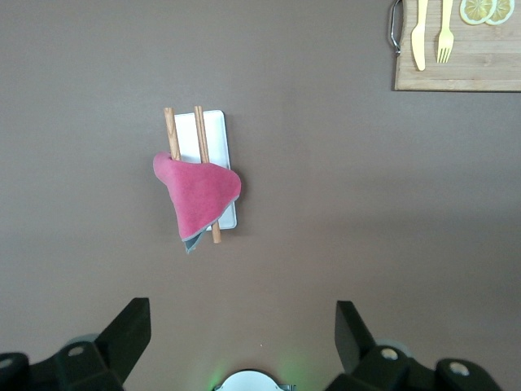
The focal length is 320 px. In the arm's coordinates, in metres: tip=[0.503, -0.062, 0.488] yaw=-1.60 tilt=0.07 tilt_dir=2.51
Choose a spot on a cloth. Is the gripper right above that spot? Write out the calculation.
Cloth: at (203, 189)
Going straight down, the gripper lands at: (267, 193)
Error right in the image ~ -0.105 m
Error up in the image ~ 0.025 m
Image right, in the arm's axes = (cos(yaw), sin(yaw)) = (cos(-1.60), sin(-1.60)) = (-0.029, -1.000)
Image up, in the arm's axes = (-sin(yaw), cos(yaw)) = (1.000, -0.029)
Move = error right * image right + error up * image up = -0.105 * (-0.029, -1.000) + 0.025 * (1.000, -0.029) = (0.028, 0.104) m
Target = tip + move = (0.503, -0.062) + (0.028, 0.104) = (0.531, 0.042) m
Length of the move = sqrt(0.028**2 + 0.104**2) = 0.108 m
Lined up (within 0.02 m)? 0.108 >= 0.02, so no
